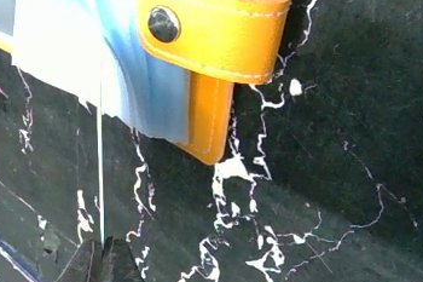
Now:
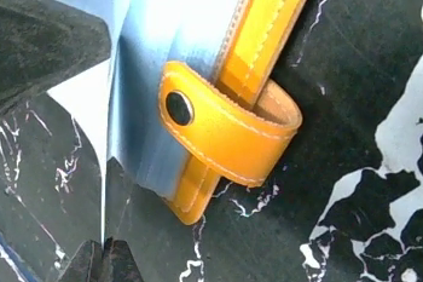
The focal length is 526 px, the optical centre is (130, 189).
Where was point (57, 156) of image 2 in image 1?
[16, 117]
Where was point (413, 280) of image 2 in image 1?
[300, 89]
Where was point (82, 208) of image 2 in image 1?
[47, 161]
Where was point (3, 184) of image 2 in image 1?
out of view
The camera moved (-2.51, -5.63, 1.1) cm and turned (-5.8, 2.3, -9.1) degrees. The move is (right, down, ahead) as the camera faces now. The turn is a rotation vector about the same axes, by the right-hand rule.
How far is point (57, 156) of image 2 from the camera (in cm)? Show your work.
Match in image 1: (16, 117)
Lens distortion: small
With the camera's turn undone = (16, 117) rotated by (5.8, -2.3, 9.1) degrees = (9, 42)
Shift in y = 42 − 156 = -114 px
Pixels from centre = 42 − 189 = -147 px
Depth = (focal length × move down − pixels from centre × move ahead) / shift = (526 × (-5.63) − (-147) × 1.1) / (-114) = (-2961.38 − (-161.7)) / (-114) = -2799.68 / (-114) = 24.6 cm
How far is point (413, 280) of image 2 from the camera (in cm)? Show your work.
Match in image 1: (300, 89)
Lens distortion: small
With the camera's turn undone = (300, 89) rotated by (5.8, -2.3, 9.1) degrees = (298, 62)
Shift in y = 62 − 280 = -218 px
Pixels from centre = 62 − 189 = -127 px
Depth = (focal length × move down − pixels from centre × move ahead) / shift = (526 × (-5.63) − (-127) × 1.1) / (-218) = (-2961.38 − (-139.7)) / (-218) = -2821.68 / (-218) = 12.9 cm
